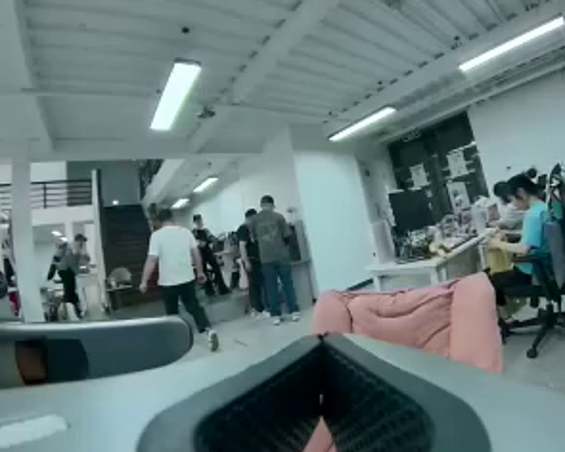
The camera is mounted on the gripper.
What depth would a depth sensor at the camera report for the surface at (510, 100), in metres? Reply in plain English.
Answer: Roughly 3.5 metres from the viewpoint.
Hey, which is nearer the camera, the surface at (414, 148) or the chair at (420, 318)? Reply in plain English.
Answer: Going with the chair at (420, 318).
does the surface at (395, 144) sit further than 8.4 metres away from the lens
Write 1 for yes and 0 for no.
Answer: 0
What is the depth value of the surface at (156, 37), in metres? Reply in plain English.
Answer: 2.1 metres.
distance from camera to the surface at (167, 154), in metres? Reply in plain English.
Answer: Maybe 4.3 metres.
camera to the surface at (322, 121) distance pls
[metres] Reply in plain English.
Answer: Around 4.5 metres.
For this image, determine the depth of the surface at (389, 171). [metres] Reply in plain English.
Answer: Looks like 5.1 metres.
